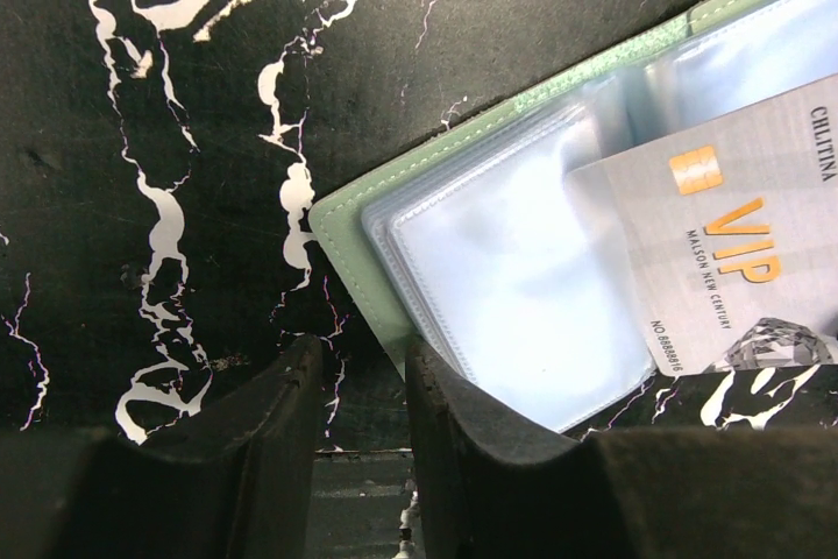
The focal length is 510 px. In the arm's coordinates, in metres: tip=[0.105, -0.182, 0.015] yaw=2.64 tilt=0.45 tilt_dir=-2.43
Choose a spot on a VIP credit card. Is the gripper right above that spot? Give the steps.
VIP credit card: pixel (739, 197)
Going straight down, the gripper lands at: (359, 339)
Offset right in the picture ≈ 0.084 m
Offset up in the picture ≈ 0.050 m
Picture right, in the arm's axes = (cos(yaw), sin(yaw)) = (cos(2.64), sin(2.64)) = (-0.877, 0.481)
Picture up, in the arm's axes = (-sin(yaw), cos(yaw)) = (-0.481, -0.877)
Move = offset right × picture right + offset up × picture up = 0.084 × (-0.877, 0.481) + 0.050 × (-0.481, -0.877) = (-0.098, -0.003) m
Target = tip + move = (0.105, -0.182) + (-0.098, -0.003) = (0.007, -0.185) m
Length of the move = √((-0.098)² + (-0.003)²) = 0.098 m
Lined up (within 0.02 m)? 0.098 ≥ 0.02, so no
